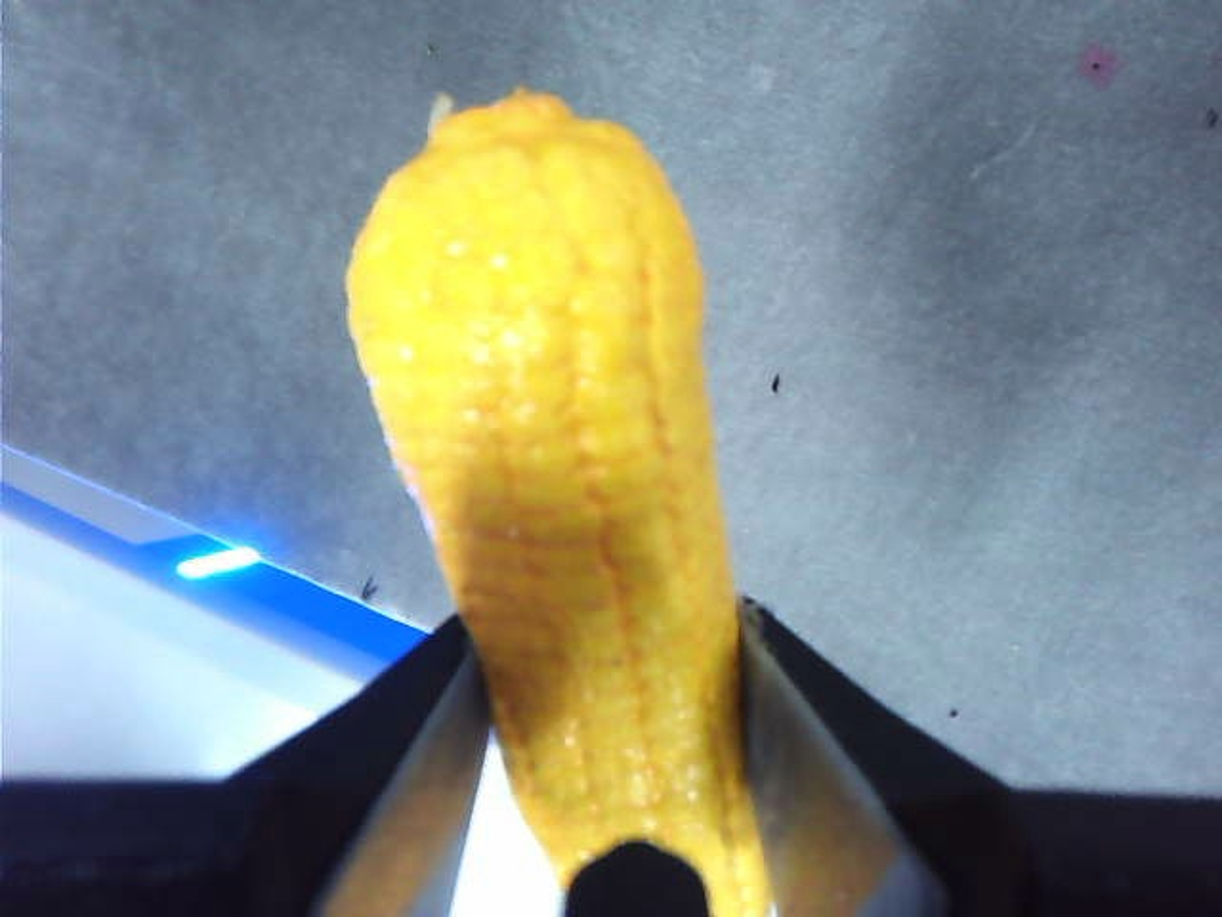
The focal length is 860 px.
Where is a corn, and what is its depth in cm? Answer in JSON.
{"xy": [527, 287], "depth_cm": 9.7}
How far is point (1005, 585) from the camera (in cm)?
28.6
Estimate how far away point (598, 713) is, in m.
0.115
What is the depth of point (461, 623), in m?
0.119
